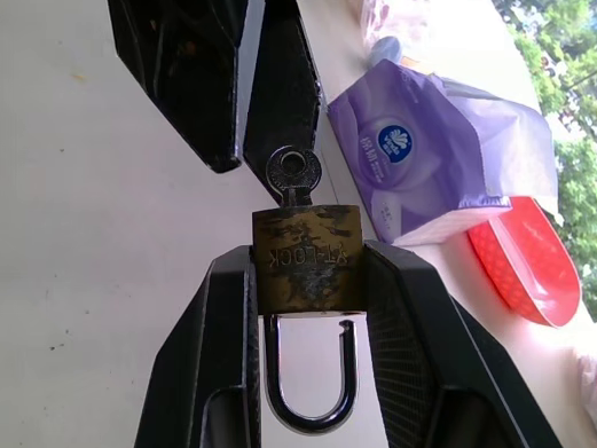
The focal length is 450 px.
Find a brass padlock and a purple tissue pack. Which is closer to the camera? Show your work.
Brass padlock: at (307, 246), depth ~ 9.5 cm
Purple tissue pack: at (411, 149), depth ~ 32.8 cm
Comparison: 9.5 < 32.8
Answer: brass padlock
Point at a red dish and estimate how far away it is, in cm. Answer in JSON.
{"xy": [524, 257], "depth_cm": 49.0}
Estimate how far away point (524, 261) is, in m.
0.485
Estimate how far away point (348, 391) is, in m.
0.099
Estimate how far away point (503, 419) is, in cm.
5.7
